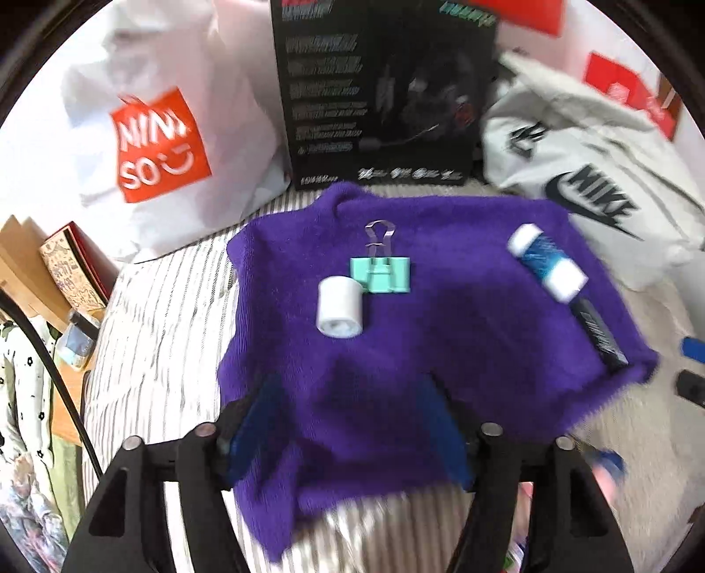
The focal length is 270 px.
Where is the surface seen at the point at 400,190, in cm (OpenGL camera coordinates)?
(6.0, 13.4, -28.9)

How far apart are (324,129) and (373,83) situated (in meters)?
0.068

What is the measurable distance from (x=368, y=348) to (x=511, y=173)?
273 millimetres

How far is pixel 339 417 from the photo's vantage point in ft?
0.523

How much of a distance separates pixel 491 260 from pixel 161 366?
30.6cm

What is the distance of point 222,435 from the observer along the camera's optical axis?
70 millimetres

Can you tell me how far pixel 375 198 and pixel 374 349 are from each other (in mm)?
130

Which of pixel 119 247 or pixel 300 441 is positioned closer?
pixel 300 441

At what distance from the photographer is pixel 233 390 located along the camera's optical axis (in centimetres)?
13.8

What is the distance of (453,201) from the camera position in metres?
0.223

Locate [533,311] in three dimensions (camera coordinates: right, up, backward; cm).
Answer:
(16.0, -0.5, -19.5)

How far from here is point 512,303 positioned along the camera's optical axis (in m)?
0.199

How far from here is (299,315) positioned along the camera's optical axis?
196 mm

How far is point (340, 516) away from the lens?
13.0cm

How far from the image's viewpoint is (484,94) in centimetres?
19.0

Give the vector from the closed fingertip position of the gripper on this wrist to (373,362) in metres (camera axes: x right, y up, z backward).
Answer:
(0.017, -0.003, -0.048)

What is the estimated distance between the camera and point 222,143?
0.168m

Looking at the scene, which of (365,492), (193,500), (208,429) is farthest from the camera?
(365,492)

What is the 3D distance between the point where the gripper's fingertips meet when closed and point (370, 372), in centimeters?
4.8

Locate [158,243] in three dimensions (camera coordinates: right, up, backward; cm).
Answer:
(-19.5, 6.4, -22.2)

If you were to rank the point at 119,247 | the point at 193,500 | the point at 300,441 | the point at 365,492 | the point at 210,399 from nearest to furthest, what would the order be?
the point at 193,500 < the point at 365,492 < the point at 300,441 < the point at 210,399 < the point at 119,247

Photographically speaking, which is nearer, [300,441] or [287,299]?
[300,441]

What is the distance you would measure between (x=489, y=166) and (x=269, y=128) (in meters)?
0.266

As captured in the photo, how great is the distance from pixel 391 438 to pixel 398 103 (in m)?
0.284

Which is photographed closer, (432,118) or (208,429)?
(208,429)

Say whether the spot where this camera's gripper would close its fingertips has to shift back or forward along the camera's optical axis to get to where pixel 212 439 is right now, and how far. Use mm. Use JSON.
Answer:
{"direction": "back", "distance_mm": 64}

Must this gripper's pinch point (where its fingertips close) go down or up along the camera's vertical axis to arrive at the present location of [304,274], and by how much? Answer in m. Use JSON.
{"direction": "up", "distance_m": 0.060}
